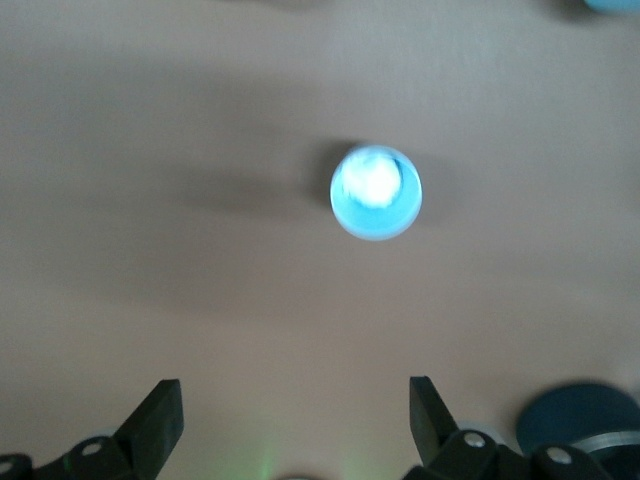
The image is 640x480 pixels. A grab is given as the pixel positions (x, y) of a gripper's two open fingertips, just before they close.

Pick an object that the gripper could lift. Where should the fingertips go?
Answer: [[329, 161], [420, 161]]

